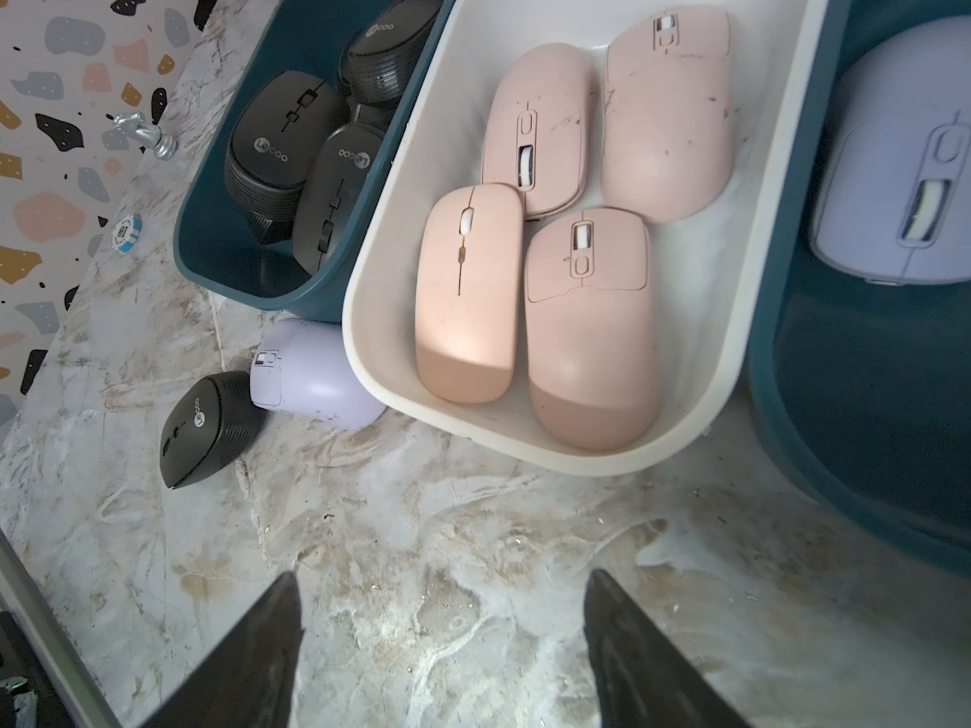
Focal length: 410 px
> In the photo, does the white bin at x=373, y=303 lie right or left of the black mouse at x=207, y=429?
right
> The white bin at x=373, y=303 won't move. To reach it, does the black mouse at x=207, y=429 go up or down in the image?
up
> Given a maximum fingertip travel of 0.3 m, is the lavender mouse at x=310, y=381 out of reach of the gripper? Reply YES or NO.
NO
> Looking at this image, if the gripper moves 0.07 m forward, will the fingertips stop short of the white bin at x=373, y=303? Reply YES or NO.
YES
